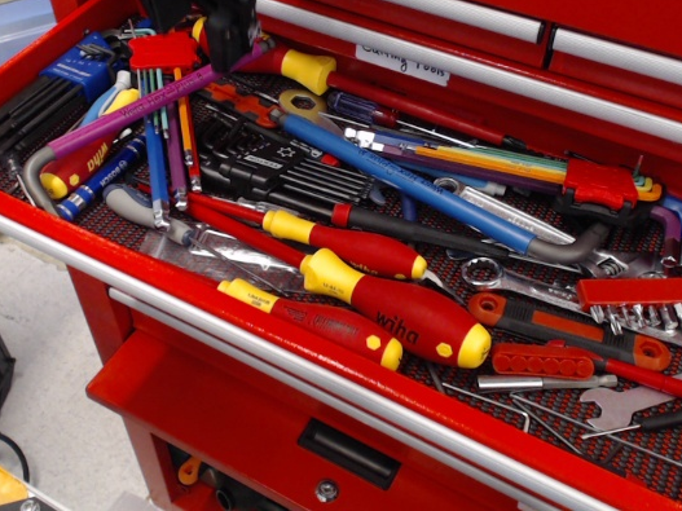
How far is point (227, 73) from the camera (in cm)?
46.1
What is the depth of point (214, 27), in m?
0.426
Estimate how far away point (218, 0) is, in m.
0.414
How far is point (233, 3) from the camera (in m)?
0.413
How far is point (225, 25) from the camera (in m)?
0.424
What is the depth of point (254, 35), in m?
0.430
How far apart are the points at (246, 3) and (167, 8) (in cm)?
8.9
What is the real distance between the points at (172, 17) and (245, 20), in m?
0.089
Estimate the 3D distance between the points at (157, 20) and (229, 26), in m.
0.076
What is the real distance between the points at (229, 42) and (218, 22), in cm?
1.4
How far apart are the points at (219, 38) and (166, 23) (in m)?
0.075
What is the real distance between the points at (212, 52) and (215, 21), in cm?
2.7
